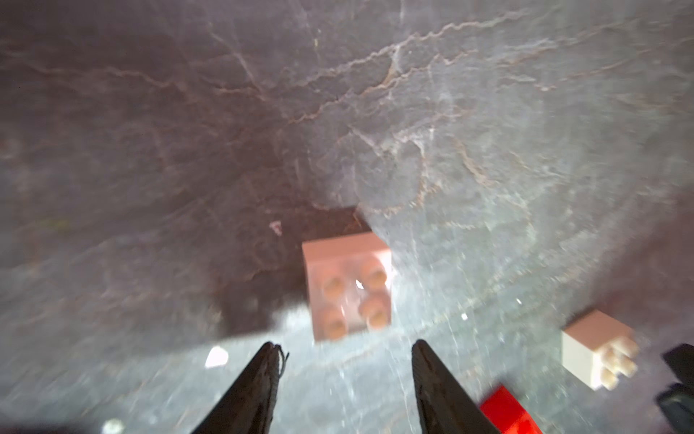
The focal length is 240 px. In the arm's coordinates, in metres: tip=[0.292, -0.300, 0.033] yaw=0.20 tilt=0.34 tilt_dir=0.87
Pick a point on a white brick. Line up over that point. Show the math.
White brick: at (347, 286)
Spot straight below the gripper: (333, 319)
Error right in the image ≈ 0.000 m
Error up in the image ≈ 0.027 m
Image right, in the arm's axes = (cos(yaw), sin(yaw)) = (cos(0.20), sin(0.20)) = (0.980, 0.199)
Image up, in the arm's axes = (-sin(yaw), cos(yaw)) = (-0.199, 0.980)
Move = error right × image right + error up × image up = 0.000 × (0.980, 0.199) + 0.027 × (-0.199, 0.980) = (-0.005, 0.026) m
New position = tip + move = (0.292, -0.300) + (-0.005, 0.026) = (0.287, -0.274) m
Distance to move = √((-0.005)² + 0.026²) = 0.026 m
Lined up before the move (within 0.02 m)? 0.026 ≥ 0.02, so no
